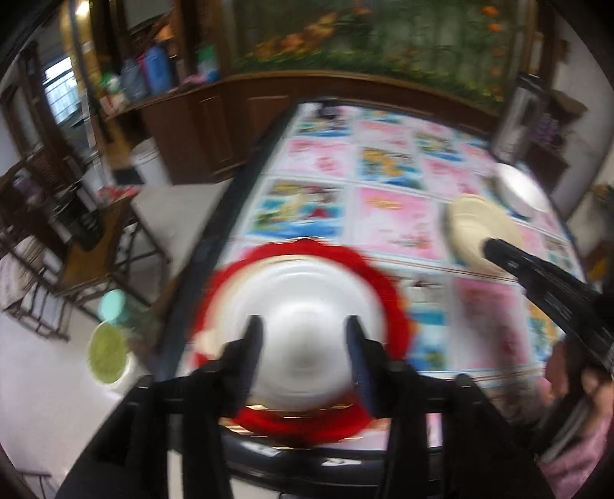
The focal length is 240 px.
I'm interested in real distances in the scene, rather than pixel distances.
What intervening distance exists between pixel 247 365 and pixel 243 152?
1.645m

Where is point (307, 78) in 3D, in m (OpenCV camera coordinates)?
(0.022, -0.985, 1.007)

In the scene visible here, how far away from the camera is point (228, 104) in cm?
117.1

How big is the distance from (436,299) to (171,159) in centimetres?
174.6

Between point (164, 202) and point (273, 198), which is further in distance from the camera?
point (164, 202)

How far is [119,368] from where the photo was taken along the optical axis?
1.686ft

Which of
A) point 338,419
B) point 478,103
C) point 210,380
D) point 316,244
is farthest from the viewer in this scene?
point 478,103

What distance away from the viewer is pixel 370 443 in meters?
0.170

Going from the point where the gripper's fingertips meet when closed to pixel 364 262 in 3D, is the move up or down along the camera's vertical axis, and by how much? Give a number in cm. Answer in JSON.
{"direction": "up", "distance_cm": 3.2}

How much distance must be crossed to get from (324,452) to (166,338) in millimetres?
213

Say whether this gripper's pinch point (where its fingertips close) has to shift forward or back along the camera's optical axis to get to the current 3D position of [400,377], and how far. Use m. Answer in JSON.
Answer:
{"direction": "back", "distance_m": 0.059}

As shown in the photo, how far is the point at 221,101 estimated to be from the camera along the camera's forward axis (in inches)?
44.48

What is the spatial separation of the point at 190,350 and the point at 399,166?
1.505 feet

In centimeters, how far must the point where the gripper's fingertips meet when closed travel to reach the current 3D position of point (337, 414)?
9.7

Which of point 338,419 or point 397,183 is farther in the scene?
point 397,183

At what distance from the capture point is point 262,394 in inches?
6.32

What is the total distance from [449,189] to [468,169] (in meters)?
0.135

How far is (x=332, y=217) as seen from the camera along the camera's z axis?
1.093 ft

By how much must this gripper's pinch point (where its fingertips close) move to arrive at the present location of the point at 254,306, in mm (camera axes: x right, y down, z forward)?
(-44, 8, 78)

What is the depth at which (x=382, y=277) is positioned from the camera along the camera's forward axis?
0.746 feet

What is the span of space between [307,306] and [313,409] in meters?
0.091

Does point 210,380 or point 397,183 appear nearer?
point 210,380

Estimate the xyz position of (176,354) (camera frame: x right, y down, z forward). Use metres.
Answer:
(-0.143, 0.106, 0.223)

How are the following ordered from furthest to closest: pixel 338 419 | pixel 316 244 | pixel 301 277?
pixel 316 244
pixel 301 277
pixel 338 419

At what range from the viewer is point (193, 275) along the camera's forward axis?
283 mm

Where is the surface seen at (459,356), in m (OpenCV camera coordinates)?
(0.179, 0.111, 0.213)

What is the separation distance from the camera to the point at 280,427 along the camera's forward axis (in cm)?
15.1
